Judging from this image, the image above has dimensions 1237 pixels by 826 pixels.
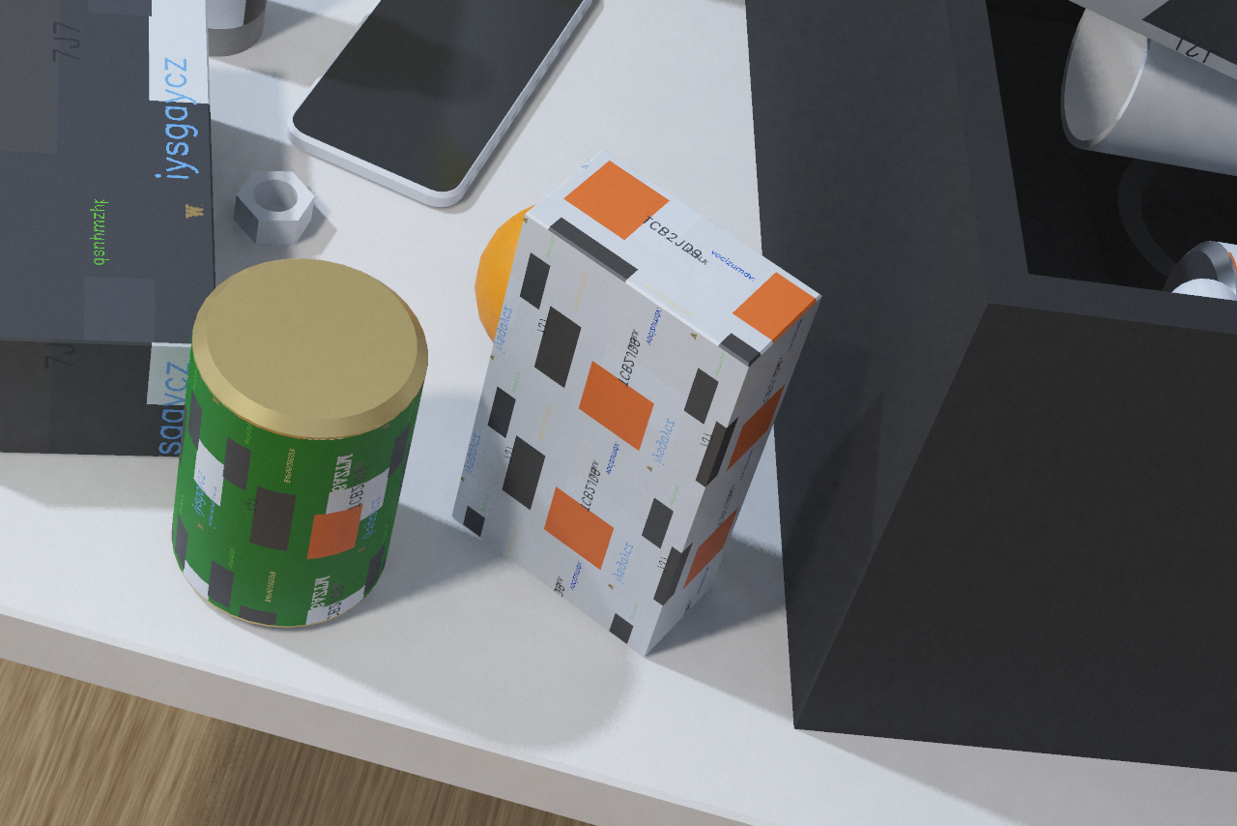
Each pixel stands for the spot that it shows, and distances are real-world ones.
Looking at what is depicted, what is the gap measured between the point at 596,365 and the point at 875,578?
0.111 m

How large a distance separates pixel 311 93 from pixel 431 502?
0.199 meters

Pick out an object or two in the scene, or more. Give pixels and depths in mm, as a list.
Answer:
- can [295,439]: 782 mm
- nut [278,194]: 982 mm

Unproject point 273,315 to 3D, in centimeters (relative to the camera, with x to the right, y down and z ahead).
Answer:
(-10.8, -3.0, 80.4)

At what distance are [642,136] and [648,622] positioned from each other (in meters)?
0.257

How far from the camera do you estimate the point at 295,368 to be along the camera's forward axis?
0.792 meters

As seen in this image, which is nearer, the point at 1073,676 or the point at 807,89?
the point at 1073,676

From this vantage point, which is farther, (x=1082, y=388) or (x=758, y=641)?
(x=758, y=641)

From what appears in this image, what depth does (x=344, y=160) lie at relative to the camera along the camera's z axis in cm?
100.0

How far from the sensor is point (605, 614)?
88.4 centimetres

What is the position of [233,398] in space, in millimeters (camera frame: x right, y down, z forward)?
(-118, -5, 783)

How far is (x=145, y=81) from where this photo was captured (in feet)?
3.046

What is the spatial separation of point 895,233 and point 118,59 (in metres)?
0.301

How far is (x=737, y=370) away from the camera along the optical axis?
771 mm

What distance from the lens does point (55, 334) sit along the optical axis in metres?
0.846

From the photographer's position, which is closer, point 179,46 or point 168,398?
point 168,398

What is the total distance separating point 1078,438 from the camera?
2.491ft

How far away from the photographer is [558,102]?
1.054m
